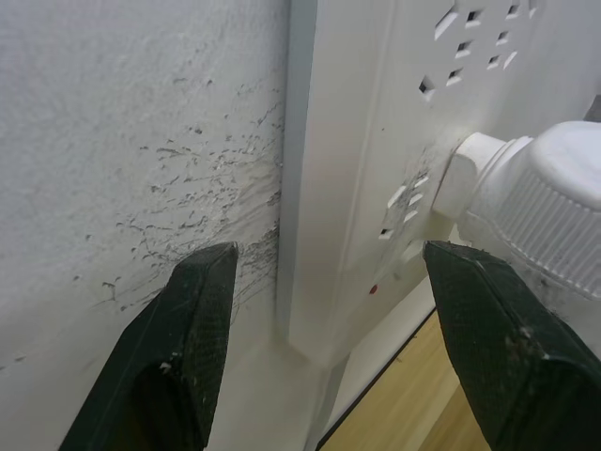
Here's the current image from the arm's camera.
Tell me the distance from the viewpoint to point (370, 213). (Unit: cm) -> 10.4 cm.
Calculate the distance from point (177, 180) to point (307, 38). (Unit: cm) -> 4.2 cm.
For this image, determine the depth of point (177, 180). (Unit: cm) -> 8.5 cm.
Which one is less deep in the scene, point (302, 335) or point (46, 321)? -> Point (46, 321).
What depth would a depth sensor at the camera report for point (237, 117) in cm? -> 8.8 cm.
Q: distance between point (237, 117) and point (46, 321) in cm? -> 6.1 cm.
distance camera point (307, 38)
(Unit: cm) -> 7.6 cm.
